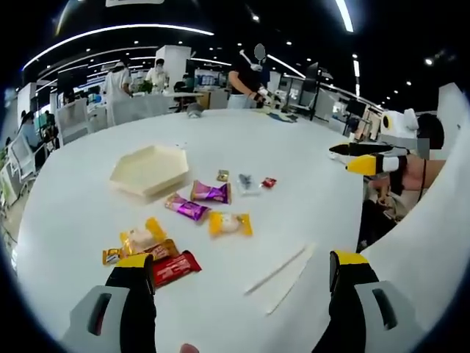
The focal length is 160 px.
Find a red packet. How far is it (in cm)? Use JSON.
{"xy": [169, 270], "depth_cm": 16.8}
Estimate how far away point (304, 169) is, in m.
0.495
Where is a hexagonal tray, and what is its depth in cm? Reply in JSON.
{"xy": [144, 172], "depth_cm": 34.5}
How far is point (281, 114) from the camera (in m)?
1.484
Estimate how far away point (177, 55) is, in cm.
380.0
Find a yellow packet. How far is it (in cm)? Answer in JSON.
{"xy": [222, 223], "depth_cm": 24.7}
